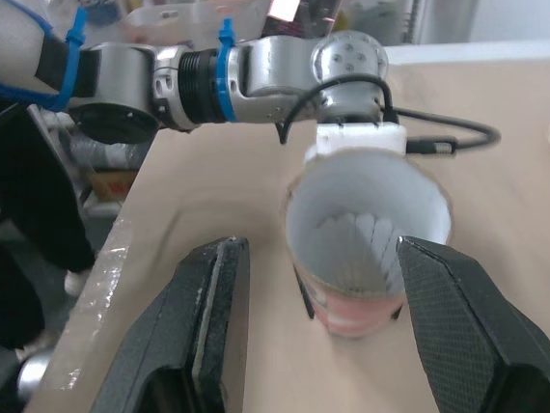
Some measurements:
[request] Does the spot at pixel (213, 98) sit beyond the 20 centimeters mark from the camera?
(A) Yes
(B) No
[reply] A
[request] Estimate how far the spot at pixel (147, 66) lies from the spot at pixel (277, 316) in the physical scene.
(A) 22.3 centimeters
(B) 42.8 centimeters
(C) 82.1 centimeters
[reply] A
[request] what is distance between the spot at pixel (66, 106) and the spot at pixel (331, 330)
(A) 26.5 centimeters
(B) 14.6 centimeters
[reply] A
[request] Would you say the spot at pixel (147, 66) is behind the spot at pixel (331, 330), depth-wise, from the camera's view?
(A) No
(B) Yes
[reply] B
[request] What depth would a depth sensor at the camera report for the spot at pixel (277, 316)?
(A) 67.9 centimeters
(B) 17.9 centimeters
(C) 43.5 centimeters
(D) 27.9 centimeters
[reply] D
